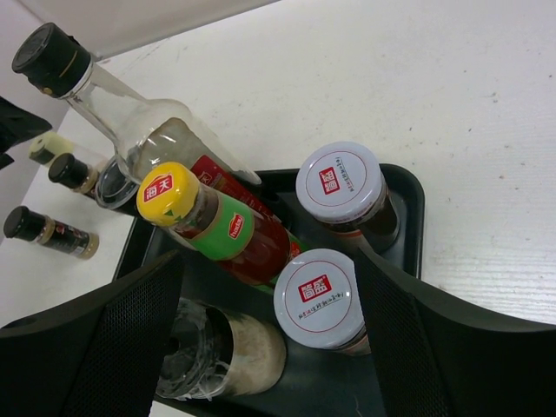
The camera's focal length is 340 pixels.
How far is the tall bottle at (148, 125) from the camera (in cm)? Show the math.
Physical span ≈ 5.3 cm
Edge pixels: (117, 160), (173, 100)
Span in pixels = √((173 - 117)² + (160 - 100)²) = 82 px
Distance = focal length × physical span / span in pixels = 340 × 5.3 / 82 = 22.0 cm
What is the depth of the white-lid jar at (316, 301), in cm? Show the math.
Physical span ≈ 6.1 cm
Edge pixels: (307, 251), (326, 349)
Span in pixels = √((326 - 307)² + (349 - 251)²) = 100 px
Distance = focal length × physical span / span in pixels = 340 × 6.1 / 100 = 20.7 cm
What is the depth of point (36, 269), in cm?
53.1
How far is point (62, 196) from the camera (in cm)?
58.5
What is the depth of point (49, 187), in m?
0.620
